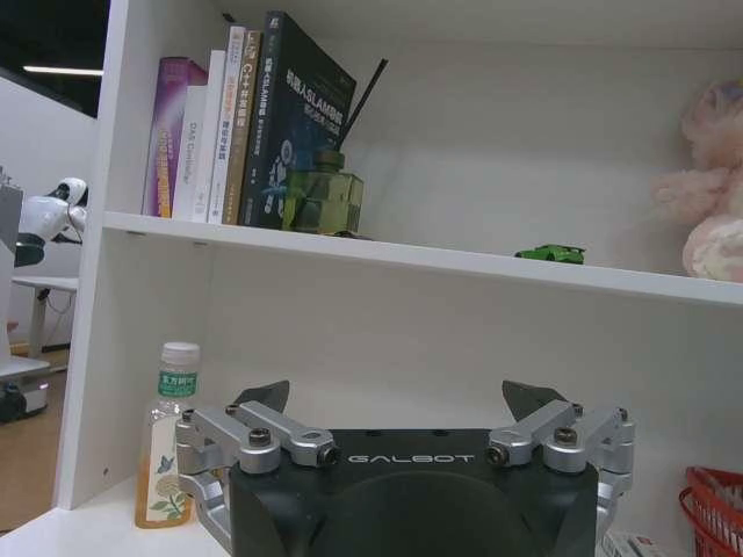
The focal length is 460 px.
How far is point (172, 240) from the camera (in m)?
0.637
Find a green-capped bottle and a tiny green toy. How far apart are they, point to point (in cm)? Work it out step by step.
Green-capped bottle: pixel (164, 446), depth ≈ 50.2 cm
Tiny green toy: pixel (548, 251), depth ≈ 48.5 cm
Difference across the image ≈ 46.9 cm
Depth difference = 50.2 − 48.5 = 1.7 cm
Straight-line distance = √(difference across the image² + depth difference²) = √(46.9² + 1.7²) = 46.9 cm
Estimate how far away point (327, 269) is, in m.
0.705
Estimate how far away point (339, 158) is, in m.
0.585
